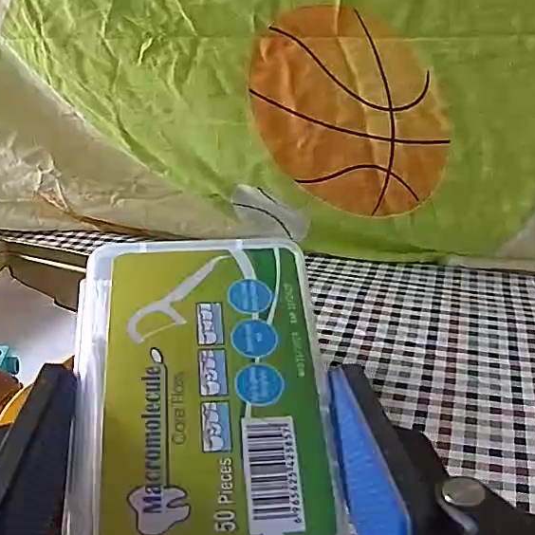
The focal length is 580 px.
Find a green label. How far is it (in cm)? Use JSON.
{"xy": [214, 444], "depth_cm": 10.2}
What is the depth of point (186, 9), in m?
0.427
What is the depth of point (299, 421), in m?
0.104
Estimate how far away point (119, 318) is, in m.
0.121
